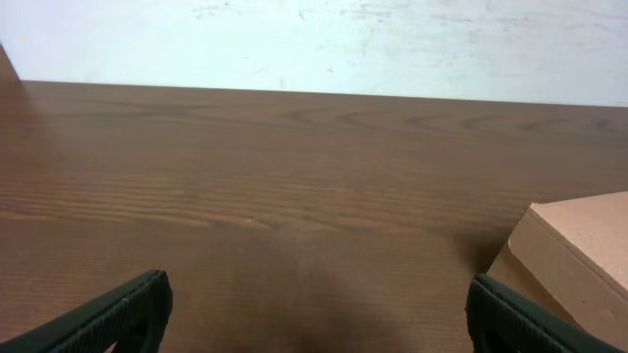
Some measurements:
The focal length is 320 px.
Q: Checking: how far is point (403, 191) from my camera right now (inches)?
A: 15.0 in
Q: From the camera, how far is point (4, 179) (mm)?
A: 367 mm
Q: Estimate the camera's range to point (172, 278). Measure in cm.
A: 27.4 cm
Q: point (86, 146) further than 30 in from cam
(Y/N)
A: N
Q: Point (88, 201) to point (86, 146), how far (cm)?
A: 12.5 cm
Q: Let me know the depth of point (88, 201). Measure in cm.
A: 34.5 cm
